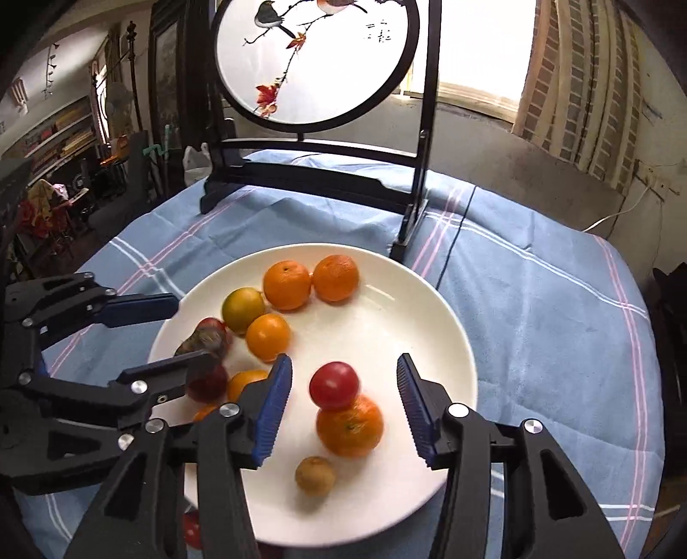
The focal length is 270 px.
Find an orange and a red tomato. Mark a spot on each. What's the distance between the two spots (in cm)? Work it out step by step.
Orange: pixel (350, 426), depth ≈ 14.2 cm
Red tomato: pixel (334, 384), depth ≈ 13.7 cm
Offset across the image ≈ 3.1 cm
Depth offset = 14.2 - 13.7 = 0.5 cm
Distance = sqrt(offset across the image^2 + depth offset^2) = sqrt(3.1^2 + 0.5^2) = 3.1 cm
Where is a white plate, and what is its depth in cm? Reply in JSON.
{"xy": [387, 275], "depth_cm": 24.5}
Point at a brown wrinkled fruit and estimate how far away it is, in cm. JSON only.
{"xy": [205, 341], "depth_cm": 17.1}
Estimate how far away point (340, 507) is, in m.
0.12
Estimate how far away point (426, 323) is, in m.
0.22
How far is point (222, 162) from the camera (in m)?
0.39
